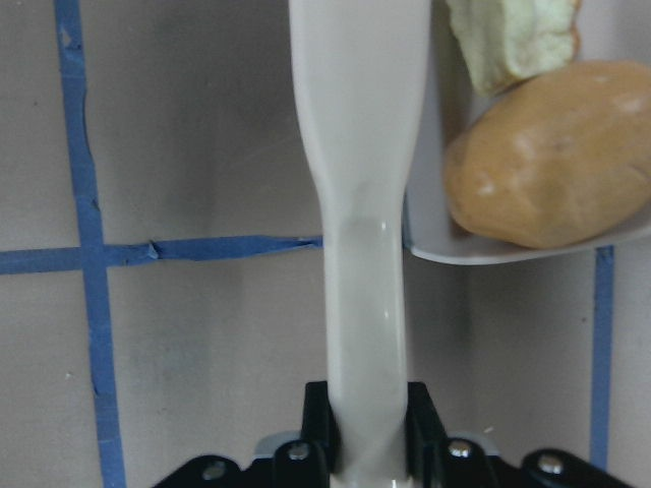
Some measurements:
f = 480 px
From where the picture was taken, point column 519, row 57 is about 175 mm away.
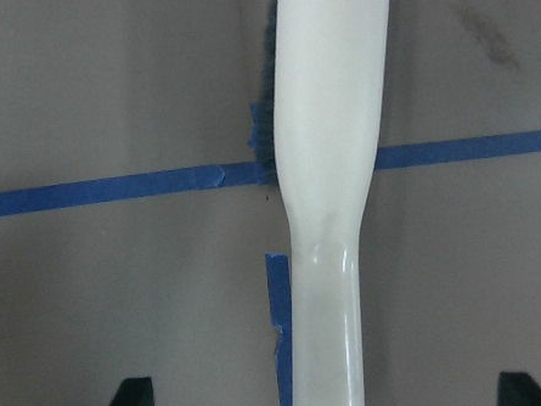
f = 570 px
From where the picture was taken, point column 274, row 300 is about 244 mm away.
